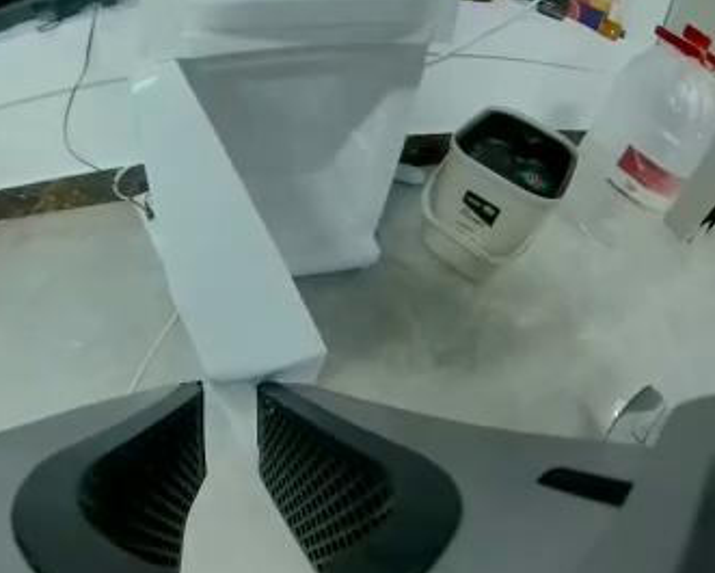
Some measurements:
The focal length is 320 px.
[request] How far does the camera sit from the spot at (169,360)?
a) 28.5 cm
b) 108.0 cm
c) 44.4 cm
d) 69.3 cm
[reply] c) 44.4 cm
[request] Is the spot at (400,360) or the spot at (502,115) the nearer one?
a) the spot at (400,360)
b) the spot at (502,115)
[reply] a) the spot at (400,360)
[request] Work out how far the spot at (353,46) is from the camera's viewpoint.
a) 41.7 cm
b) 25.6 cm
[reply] b) 25.6 cm
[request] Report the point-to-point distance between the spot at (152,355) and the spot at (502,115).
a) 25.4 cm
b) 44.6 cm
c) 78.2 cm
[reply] c) 78.2 cm
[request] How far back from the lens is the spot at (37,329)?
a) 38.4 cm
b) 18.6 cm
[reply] a) 38.4 cm
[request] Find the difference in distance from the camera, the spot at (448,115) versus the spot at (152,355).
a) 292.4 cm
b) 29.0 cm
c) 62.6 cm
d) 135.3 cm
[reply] b) 29.0 cm
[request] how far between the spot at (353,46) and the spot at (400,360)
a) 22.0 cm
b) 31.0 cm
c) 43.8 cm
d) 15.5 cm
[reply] c) 43.8 cm
